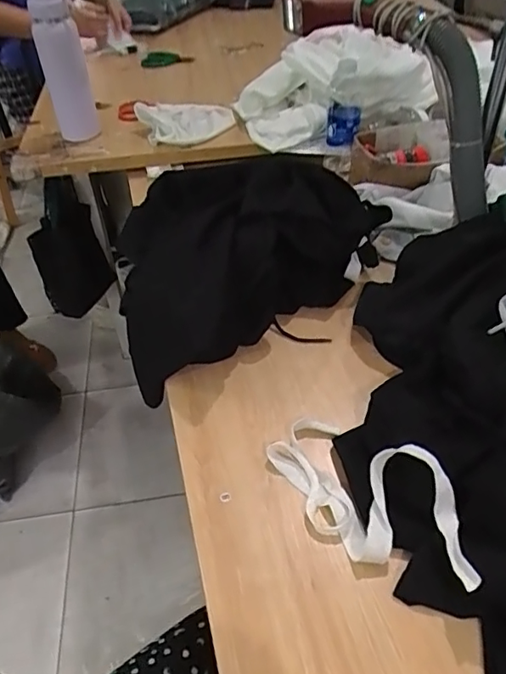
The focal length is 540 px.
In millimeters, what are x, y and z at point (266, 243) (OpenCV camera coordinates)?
(17, -120, 688)

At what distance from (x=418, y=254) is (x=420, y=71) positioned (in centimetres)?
52.2

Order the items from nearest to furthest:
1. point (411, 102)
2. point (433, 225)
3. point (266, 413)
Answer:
point (266, 413) < point (433, 225) < point (411, 102)

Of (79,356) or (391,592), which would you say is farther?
(79,356)

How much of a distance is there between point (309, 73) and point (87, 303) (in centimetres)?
75.8

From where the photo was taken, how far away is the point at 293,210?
0.70 metres

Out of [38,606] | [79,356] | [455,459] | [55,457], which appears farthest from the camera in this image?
[79,356]

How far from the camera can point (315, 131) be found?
1092mm

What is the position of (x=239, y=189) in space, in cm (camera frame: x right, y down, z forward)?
(-1.8, -20.6, 75.1)

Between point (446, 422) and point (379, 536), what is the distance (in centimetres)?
14.4

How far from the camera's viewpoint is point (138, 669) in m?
0.52

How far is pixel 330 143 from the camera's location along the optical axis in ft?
3.32

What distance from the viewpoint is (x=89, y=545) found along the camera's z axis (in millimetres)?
1279

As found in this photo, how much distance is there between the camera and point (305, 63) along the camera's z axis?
1.12 meters

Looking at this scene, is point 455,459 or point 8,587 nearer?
point 455,459

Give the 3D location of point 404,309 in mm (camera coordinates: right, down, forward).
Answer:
(192, -35, 680)

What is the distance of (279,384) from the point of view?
67.0cm

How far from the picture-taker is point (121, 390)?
160.8 centimetres

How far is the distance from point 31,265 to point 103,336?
448mm

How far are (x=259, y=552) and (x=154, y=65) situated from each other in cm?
148.5

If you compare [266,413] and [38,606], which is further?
[38,606]

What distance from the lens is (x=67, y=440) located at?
1.50m

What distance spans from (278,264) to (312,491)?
298mm
